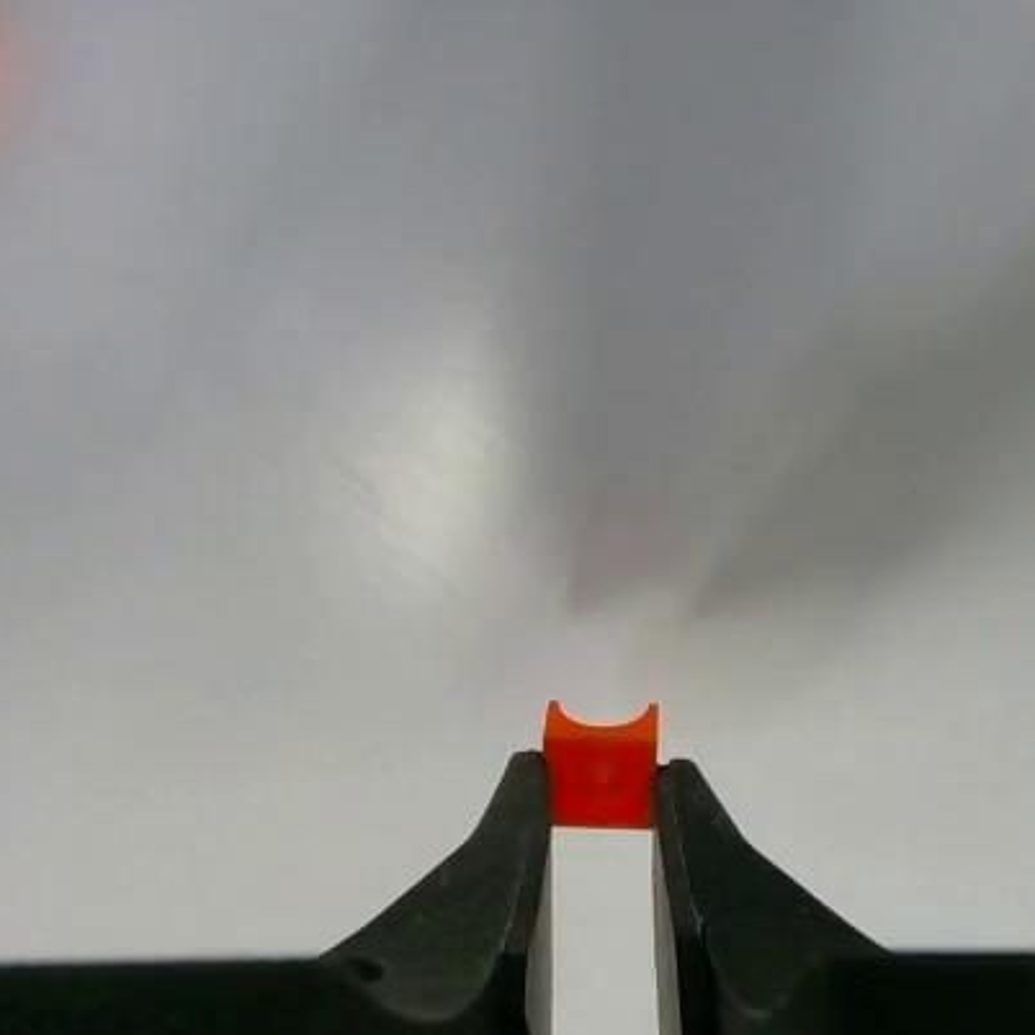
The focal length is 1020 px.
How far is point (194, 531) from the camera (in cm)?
16.1
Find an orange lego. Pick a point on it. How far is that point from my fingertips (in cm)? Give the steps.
Where the fingertips would meet: at (607, 777), depth: about 14.9 cm
Orange lego: at (603, 765), depth: about 13.6 cm
Ahead = object depth - fingertip depth = 13.6 - 14.9 = -1.3 cm
Right of the fingertips: about 0.0 cm
Down from the fingertips: about -0.3 cm
Distance = sqrt(ahead^2 + right^2 + down^2) = sqrt((-1.3)^2 + 0.0^2 + (-0.3)^2) = 1.3 cm
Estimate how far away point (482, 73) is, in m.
0.126
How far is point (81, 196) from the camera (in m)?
0.133
